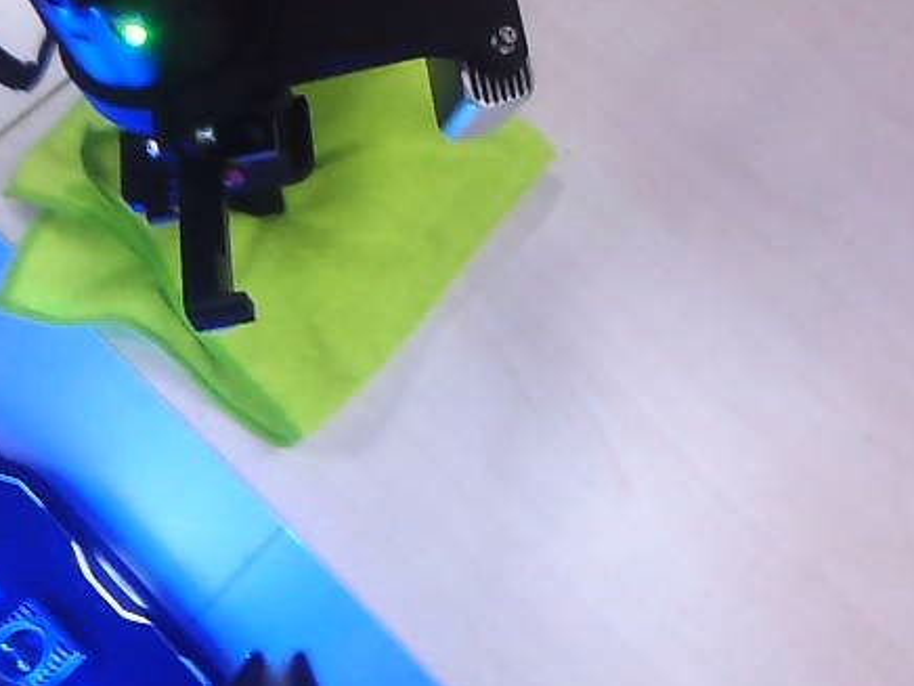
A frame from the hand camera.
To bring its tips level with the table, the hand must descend 26 cm.
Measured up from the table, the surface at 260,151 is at 11 cm.
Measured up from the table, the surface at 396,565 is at 0 cm.
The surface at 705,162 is 0 cm above the table.
